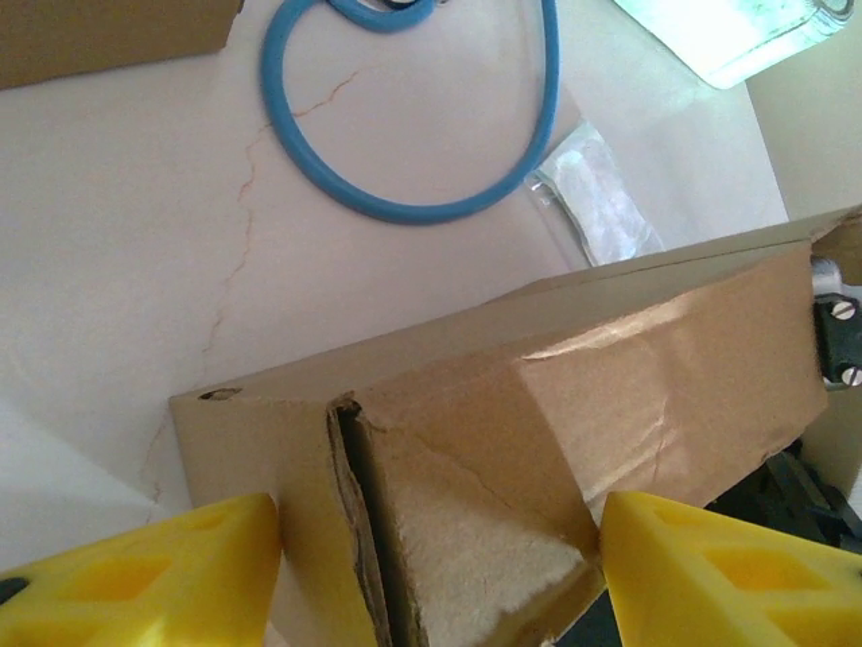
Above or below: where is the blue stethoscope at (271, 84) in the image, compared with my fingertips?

above

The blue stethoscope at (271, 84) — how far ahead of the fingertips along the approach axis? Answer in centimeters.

17.4 cm

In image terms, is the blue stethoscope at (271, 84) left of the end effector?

yep

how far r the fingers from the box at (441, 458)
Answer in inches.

0.7 in

